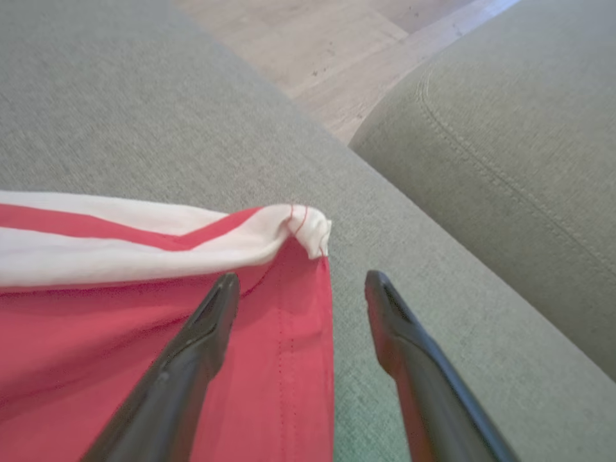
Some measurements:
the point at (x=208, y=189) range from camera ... 0.175 m
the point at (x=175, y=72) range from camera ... 0.229 m
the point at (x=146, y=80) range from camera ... 0.218 m
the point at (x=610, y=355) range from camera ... 0.243 m
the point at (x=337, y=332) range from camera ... 0.145 m
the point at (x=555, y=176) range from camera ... 0.261 m
